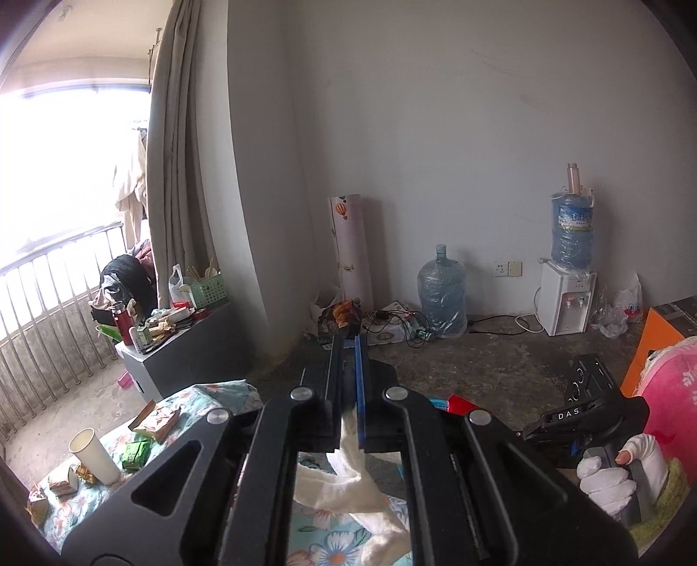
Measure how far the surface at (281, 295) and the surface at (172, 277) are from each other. It's about 61.6 centimeters.
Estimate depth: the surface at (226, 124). I'd estimate 105.0 centimeters.
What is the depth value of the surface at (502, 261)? The camera is 139.6 centimeters from the surface at (502, 261).
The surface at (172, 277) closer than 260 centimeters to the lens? yes
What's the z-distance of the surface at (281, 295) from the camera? Close to 146.1 centimeters.
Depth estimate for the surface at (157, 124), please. The depth is 94.2 centimeters.
